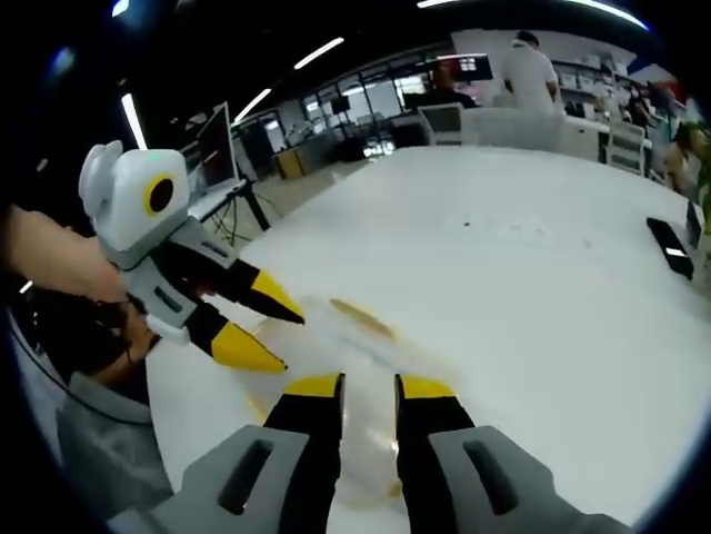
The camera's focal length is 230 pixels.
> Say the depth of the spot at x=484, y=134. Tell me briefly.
Depth: 73.0 cm.
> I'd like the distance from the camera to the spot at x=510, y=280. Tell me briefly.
Around 24.2 cm.
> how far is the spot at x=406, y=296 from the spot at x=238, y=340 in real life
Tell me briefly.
Around 19.9 cm.
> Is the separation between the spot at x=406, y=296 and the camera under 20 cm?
No.
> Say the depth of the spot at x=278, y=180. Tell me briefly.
That's 461.9 cm.
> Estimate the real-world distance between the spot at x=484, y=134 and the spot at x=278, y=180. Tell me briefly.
476.4 cm
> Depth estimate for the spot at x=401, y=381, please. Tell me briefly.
Its depth is about 10.3 cm.
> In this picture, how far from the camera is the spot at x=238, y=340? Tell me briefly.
12.3 cm, roughly.
